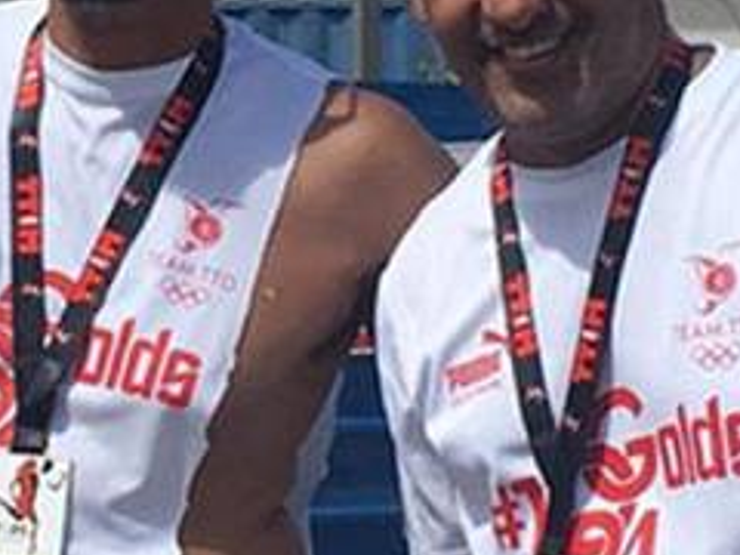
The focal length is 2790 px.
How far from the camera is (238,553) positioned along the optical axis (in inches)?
128

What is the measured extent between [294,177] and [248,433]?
0.32 meters

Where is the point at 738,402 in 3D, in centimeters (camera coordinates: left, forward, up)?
(-35, 274, -12)

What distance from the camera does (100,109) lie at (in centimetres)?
331

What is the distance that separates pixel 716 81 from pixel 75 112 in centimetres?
81

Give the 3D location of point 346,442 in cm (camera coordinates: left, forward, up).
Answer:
(7, 798, -47)

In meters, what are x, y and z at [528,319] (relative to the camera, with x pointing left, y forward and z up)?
(-0.16, 2.89, -0.04)

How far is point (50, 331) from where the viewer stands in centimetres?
317

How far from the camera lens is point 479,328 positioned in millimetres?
2956

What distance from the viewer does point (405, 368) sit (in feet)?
10.0

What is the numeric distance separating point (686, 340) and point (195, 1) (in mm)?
849

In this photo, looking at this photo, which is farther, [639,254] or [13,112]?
[13,112]

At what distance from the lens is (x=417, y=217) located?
3.35m

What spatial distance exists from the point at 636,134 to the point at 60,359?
72cm

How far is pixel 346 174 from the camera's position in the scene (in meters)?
3.39

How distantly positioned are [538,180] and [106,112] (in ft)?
2.02

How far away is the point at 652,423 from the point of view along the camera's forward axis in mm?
2792

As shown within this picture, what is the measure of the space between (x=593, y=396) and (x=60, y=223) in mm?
746

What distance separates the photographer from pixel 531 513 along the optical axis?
2889 millimetres
